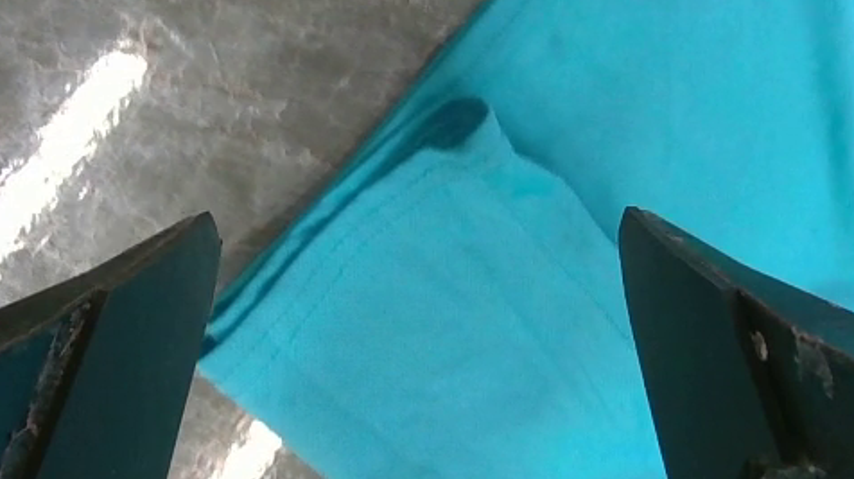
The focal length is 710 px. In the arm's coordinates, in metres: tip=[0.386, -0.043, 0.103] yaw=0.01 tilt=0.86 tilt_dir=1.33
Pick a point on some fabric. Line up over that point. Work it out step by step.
Fabric: pixel (734, 51)
Spot straight below the gripper: (347, 188)
Gap right in the image: about 0.151 m
Gap up in the image: about 0.047 m
Image right, in the arm's axes = (cos(yaw), sin(yaw)) = (cos(0.01), sin(0.01)) = (1.000, 0.010)
Image up, in the arm's axes = (-sin(yaw), cos(yaw)) = (-0.010, 1.000)
Move = gap right * image right + gap up * image up = 0.151 * (1.000, 0.010) + 0.047 * (-0.010, 1.000) = (0.151, 0.049) m
Target = tip + move = (0.386, -0.043) + (0.151, 0.049) = (0.537, 0.006) m
Distance to move = sqrt(0.151^2 + 0.049^2) = 0.159 m
Lined up to begin with (within 0.02 m)? 0.159 >= 0.02, so no
